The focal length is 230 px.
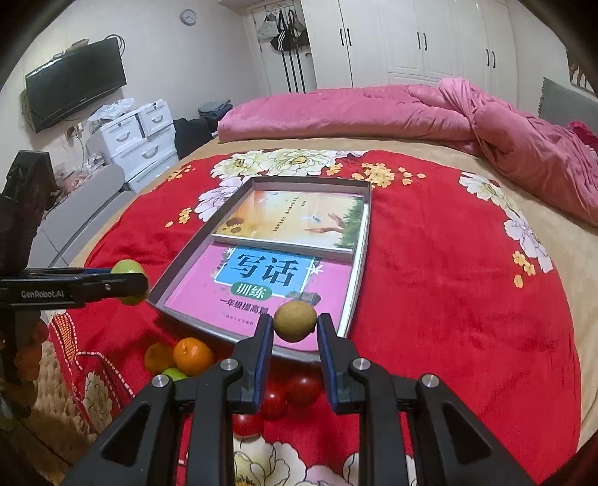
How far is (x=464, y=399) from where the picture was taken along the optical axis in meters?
0.131

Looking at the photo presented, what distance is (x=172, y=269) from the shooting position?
268mm

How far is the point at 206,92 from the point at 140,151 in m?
1.383

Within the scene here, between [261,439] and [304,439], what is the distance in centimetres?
3.7

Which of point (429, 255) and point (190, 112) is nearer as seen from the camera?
point (429, 255)

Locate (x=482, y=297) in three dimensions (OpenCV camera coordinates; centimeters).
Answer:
(21.2, 4.1, 19.5)

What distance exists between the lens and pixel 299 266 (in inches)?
10.94

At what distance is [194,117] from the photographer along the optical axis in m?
1.861

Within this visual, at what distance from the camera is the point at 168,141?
127.6 centimetres

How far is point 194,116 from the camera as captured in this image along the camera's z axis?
1851 millimetres

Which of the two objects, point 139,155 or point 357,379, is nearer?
point 357,379

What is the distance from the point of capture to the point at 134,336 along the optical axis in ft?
0.749

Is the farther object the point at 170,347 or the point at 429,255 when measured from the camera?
the point at 429,255

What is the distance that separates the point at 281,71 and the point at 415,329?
3.617m

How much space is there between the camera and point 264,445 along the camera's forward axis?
14.5 centimetres

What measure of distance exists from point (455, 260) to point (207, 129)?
6.088 feet

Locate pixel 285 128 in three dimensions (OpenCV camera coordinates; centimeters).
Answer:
(-3.7, -44.4, 67.1)

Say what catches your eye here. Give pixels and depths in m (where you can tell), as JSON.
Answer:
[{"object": "white drawer chest", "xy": [139, 140], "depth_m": 1.069}, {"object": "black flat television", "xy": [75, 80]}, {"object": "rumpled pink quilt", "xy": [411, 111], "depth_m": 0.538}, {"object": "round wall clock", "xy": [187, 16]}]
